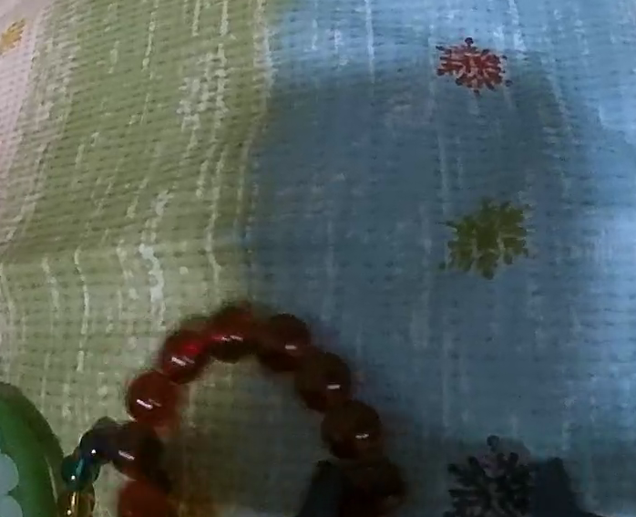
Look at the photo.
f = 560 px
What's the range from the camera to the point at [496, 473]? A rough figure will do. Approximately 11 cm.
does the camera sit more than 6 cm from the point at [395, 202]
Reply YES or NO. YES
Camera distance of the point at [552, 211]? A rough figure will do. The point at [552, 211] sits about 12 cm away.
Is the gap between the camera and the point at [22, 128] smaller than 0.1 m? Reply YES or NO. NO
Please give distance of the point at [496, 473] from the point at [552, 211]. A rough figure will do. Approximately 6 cm.
